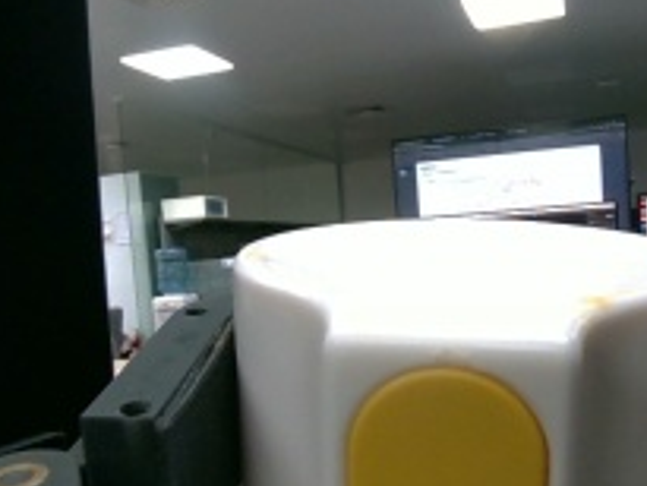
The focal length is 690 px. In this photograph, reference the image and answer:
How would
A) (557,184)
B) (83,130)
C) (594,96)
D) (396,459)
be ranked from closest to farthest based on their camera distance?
(396,459)
(83,130)
(557,184)
(594,96)

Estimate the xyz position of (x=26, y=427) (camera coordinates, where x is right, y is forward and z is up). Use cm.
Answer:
(-54.2, 130.6, -34.3)

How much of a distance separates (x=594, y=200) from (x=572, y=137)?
16.16 inches

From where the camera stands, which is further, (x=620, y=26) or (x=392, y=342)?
(x=620, y=26)

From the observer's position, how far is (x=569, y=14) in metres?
3.99

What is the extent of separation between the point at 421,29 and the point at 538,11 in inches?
27.22

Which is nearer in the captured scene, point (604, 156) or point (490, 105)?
point (604, 156)

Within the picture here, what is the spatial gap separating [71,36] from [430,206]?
3.16 meters

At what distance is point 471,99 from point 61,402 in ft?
14.79

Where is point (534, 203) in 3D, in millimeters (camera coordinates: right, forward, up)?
(1288, 4082, 238)

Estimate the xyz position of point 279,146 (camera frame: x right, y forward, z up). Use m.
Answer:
(-0.366, 6.206, 0.838)

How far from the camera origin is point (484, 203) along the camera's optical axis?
13.632ft

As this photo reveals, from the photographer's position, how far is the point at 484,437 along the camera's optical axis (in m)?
0.06

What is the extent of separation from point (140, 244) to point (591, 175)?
3.10 m

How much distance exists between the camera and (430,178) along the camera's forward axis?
430.0 centimetres

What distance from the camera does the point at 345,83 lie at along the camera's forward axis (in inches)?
195.55

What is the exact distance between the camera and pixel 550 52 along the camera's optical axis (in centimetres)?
449.7

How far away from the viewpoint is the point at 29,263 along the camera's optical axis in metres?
1.32

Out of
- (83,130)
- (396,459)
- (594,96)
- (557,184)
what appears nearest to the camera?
(396,459)

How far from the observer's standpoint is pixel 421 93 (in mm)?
5114

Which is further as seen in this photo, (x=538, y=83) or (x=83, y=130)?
(x=538, y=83)

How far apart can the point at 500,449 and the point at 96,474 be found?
0.133 ft

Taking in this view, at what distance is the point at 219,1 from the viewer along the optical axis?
149.86 inches
